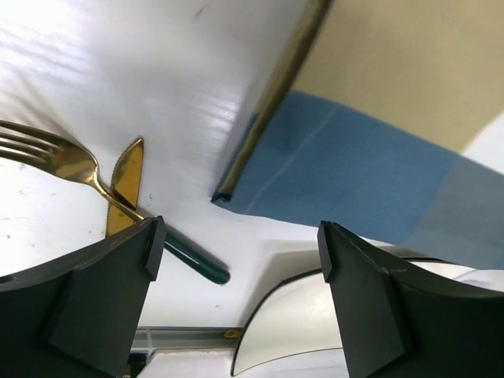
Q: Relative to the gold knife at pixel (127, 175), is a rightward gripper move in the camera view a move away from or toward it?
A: away from
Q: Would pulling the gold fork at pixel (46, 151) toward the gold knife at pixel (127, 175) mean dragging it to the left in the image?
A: no
